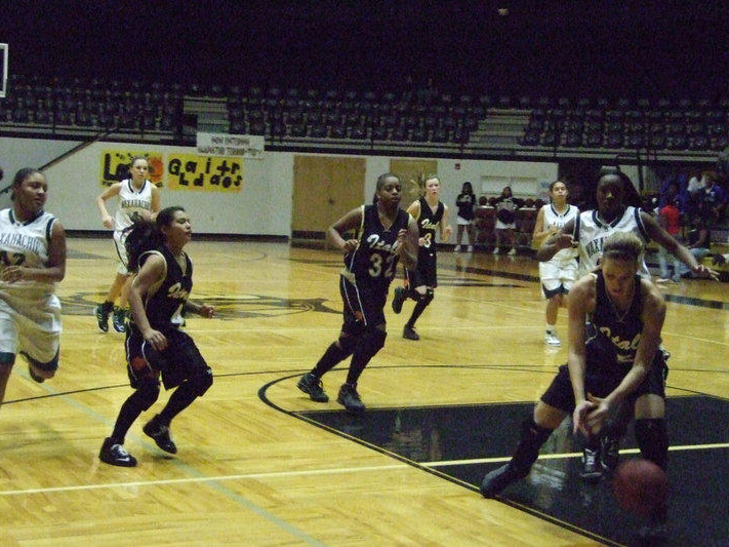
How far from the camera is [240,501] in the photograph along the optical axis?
530cm

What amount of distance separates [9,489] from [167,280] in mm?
1391

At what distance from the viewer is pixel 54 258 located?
19.8ft

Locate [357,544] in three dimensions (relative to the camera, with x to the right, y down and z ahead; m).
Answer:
(-0.03, 1.16, 4.73)

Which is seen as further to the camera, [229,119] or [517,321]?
[229,119]

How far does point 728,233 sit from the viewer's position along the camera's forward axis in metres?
24.2

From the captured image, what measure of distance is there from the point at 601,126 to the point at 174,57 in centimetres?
1206

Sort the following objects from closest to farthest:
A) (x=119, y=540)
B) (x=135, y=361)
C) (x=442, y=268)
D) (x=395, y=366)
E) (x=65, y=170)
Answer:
(x=119, y=540)
(x=135, y=361)
(x=395, y=366)
(x=442, y=268)
(x=65, y=170)

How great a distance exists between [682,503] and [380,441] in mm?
1902

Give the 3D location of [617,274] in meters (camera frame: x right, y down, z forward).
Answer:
(1.15, 0.00, 5.00)

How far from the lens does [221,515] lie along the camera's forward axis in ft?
16.5

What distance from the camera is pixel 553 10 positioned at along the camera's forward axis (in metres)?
30.8

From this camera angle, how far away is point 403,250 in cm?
782

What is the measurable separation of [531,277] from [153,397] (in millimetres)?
15300

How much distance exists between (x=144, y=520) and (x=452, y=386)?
428cm

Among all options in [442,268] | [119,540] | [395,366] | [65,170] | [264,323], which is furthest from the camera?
[65,170]

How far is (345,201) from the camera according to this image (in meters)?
30.2

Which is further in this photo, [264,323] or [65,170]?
[65,170]

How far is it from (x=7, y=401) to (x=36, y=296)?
1.66 m

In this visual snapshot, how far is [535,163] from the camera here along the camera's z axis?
2918 centimetres

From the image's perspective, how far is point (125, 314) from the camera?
11060mm

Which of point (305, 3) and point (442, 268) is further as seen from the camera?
point (305, 3)

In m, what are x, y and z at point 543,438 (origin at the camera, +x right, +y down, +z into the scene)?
(0.87, 0.80, 5.36)
